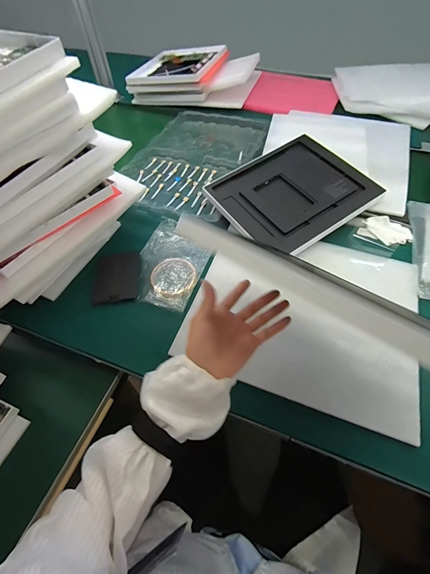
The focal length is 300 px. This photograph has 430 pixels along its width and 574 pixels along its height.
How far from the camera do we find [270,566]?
0.389 metres

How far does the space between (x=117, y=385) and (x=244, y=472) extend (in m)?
0.366

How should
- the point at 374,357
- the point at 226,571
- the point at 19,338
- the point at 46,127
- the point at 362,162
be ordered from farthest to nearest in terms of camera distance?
the point at 362,162 > the point at 19,338 > the point at 374,357 > the point at 46,127 > the point at 226,571

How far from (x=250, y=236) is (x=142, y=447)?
424 millimetres

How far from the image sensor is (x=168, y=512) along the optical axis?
52.7 centimetres

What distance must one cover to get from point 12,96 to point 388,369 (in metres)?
0.629

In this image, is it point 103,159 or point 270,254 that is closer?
point 103,159

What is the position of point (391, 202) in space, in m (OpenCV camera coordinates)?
(0.381, -0.182, 0.636)

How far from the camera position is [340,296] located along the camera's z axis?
0.517 meters

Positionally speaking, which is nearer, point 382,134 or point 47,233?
point 47,233

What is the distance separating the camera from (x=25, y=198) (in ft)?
1.435

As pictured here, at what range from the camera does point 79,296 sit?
56.8 centimetres

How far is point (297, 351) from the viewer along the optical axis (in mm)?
509

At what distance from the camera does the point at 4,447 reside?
0.448m

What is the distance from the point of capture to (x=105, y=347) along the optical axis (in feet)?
1.793

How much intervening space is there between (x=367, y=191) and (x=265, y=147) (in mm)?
279

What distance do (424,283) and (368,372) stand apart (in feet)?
0.710

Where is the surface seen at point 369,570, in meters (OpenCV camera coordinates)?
(0.460, 0.843, 0.879)

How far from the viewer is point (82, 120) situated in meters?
0.446

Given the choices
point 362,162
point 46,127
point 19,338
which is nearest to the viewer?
point 46,127

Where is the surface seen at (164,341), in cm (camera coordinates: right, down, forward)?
(-9.5, 10.2, 55.5)

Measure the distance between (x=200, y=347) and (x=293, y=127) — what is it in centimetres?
70.3

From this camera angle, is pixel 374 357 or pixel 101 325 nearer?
pixel 374 357
